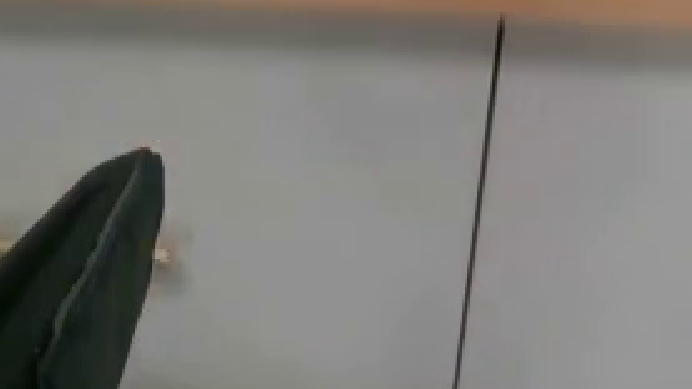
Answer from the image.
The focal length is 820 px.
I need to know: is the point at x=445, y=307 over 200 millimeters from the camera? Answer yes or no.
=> yes
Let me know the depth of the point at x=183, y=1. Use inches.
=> around 11.5 inches
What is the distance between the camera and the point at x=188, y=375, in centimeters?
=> around 48.7 centimeters
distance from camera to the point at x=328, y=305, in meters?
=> around 0.434 meters
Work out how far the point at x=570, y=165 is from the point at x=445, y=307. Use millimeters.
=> around 117 millimeters
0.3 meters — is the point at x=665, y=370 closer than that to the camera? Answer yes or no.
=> no
